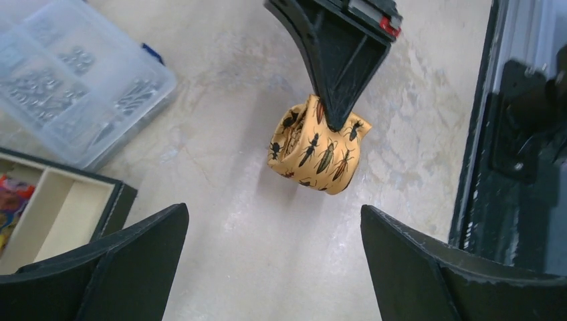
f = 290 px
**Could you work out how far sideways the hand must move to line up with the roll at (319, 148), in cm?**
3.5 cm to the right

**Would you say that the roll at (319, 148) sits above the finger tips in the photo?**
yes

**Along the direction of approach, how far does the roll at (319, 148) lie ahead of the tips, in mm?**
90 mm

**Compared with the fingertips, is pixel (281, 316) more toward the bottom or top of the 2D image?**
bottom

